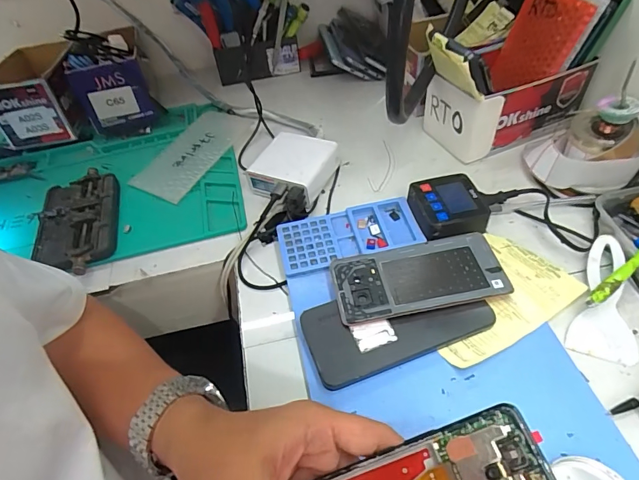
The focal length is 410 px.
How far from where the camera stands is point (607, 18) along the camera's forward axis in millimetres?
462

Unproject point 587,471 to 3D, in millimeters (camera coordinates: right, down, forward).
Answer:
(189, 163, 293)

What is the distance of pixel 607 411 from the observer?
325 millimetres

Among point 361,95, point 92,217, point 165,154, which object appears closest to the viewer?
point 92,217

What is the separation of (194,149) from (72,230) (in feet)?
0.616

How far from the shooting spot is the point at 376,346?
0.358 m

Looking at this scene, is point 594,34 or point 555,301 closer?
point 555,301

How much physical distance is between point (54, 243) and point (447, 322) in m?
0.448

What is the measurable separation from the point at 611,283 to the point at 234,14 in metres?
0.667

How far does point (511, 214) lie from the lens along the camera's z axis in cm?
46.9

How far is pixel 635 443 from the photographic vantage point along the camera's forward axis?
312 millimetres

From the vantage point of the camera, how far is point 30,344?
285mm

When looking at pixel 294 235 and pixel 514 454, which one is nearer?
pixel 514 454

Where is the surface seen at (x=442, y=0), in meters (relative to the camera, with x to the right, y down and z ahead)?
(0.185, -0.360, 0.624)

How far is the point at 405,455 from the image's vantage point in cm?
23.0

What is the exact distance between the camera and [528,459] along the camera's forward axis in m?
0.199

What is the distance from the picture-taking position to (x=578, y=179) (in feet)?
1.498

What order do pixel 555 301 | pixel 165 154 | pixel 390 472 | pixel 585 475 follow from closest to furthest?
pixel 390 472
pixel 585 475
pixel 555 301
pixel 165 154

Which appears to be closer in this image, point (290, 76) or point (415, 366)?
point (415, 366)

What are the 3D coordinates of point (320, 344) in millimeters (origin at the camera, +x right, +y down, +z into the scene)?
(1, 92, 365)

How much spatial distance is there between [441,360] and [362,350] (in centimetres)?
6.7

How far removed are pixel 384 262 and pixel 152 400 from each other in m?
0.235

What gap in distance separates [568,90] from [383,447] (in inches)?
19.20
